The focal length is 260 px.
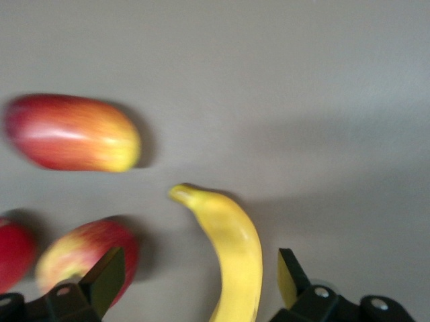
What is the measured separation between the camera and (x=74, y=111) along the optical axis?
0.208 meters

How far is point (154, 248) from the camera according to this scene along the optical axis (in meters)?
0.265

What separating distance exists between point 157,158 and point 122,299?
0.513 ft

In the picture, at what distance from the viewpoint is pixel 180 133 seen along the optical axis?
0.250 meters

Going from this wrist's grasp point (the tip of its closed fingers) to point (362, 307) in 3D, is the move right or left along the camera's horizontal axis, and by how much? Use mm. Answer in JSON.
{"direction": "right", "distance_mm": 64}

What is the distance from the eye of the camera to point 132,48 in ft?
0.808

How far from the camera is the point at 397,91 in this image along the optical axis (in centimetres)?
22.7

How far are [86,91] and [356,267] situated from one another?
0.312m

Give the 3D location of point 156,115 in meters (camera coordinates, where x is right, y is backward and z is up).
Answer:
(-0.059, -0.251, 0.046)

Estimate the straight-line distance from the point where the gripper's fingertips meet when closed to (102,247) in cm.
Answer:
9.5

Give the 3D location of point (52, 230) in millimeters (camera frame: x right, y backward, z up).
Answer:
(-174, -273, -70)

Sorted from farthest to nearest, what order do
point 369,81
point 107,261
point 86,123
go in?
1. point 369,81
2. point 86,123
3. point 107,261

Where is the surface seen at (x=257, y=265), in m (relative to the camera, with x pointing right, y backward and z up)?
(0.033, -0.216, -0.085)

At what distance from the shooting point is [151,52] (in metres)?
0.245

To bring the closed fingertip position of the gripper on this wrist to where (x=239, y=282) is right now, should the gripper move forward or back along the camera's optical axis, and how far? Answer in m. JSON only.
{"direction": "forward", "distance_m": 0.049}

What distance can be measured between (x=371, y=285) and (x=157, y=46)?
0.305 meters

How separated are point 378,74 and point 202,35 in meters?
0.161

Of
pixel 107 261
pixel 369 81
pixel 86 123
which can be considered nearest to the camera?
pixel 107 261

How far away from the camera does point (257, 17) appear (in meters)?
0.233

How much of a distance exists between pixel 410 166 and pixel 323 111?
0.092m

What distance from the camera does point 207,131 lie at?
248 mm

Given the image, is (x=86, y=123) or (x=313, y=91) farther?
(x=313, y=91)

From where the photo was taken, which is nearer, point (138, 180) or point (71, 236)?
point (71, 236)

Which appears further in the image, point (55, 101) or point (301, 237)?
point (301, 237)

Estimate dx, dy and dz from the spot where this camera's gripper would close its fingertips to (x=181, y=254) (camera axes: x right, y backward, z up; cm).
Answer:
(-2.6, -9.8, -3.0)

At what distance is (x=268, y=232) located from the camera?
252 mm

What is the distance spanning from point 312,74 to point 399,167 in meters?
0.115
